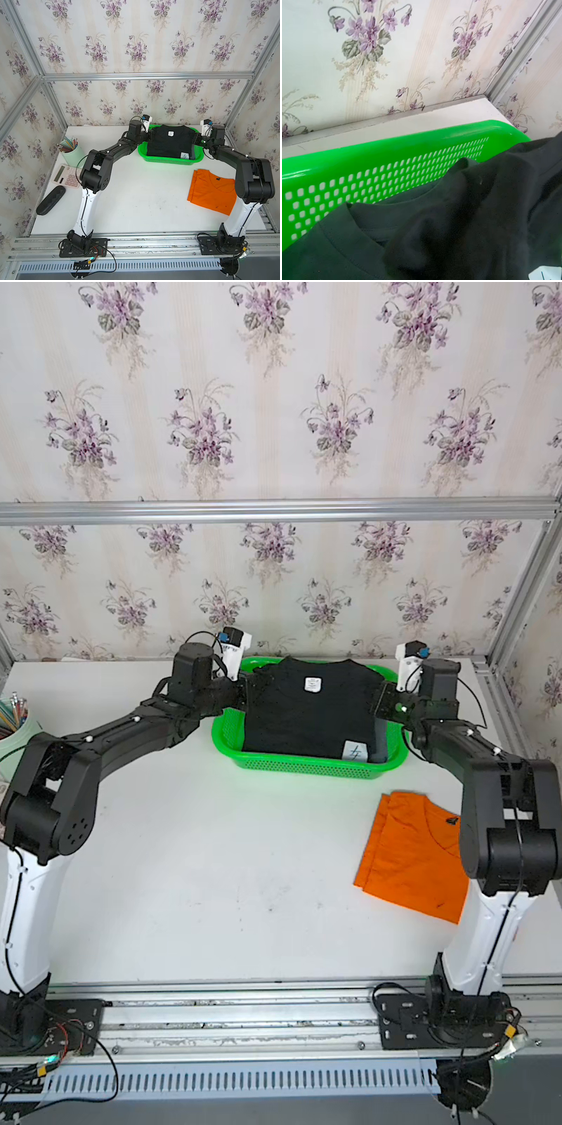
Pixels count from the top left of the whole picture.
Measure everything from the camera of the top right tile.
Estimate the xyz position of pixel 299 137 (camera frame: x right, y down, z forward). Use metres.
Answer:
(-0.165, -0.002, 0.301)

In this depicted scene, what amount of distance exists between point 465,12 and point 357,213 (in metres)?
0.341

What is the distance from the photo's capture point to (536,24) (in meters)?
0.518

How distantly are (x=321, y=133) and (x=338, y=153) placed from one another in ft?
0.567

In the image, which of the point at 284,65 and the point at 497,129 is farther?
the point at 497,129

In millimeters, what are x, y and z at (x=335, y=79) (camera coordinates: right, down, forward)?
(-111, -72, 291)

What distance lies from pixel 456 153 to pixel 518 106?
1.413 feet

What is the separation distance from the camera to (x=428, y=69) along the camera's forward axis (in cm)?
40.3

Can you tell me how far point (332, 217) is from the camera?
0.179 m

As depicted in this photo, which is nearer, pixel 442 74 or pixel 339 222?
pixel 339 222

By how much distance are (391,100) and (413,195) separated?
0.197m

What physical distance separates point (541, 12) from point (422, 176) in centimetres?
49.0

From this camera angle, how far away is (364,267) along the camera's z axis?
0.180 m

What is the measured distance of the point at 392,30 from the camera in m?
0.301

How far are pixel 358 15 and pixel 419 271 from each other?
26.2cm

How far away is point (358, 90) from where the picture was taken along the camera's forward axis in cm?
32.6

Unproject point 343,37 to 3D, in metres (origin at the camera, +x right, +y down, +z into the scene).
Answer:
(-0.090, -0.110, 0.263)

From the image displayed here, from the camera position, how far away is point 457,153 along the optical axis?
0.881ft

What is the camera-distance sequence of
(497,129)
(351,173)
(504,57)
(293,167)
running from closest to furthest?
(293,167)
(351,173)
(497,129)
(504,57)

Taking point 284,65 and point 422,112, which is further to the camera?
point 422,112

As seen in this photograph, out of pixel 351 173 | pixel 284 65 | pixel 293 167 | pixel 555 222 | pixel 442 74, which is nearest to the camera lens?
pixel 293 167

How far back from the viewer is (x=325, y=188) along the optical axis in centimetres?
16.6

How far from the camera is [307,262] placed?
0.167 meters
